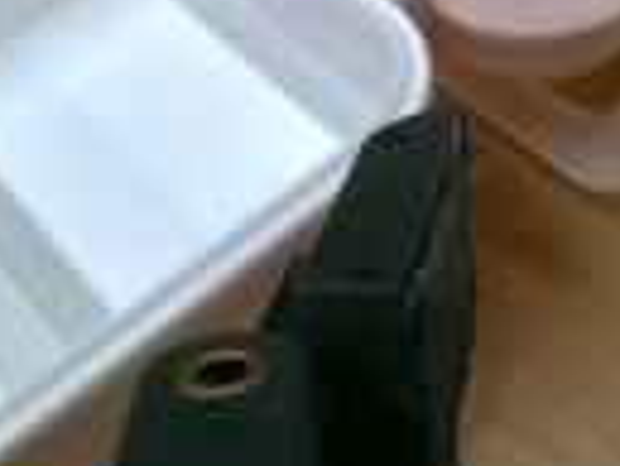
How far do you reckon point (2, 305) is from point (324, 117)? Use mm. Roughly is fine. Just about 67 millimeters.
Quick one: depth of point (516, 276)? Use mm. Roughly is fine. 305 millimeters from the camera.
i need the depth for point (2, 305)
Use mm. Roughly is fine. That's 206 millimeters.
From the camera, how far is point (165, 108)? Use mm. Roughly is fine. The depth is 229 millimeters.
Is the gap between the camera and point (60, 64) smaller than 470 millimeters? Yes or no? Yes
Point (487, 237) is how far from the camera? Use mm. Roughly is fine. Its depth is about 316 millimeters.
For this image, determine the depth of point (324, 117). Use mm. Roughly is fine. I'd say 218 millimeters.
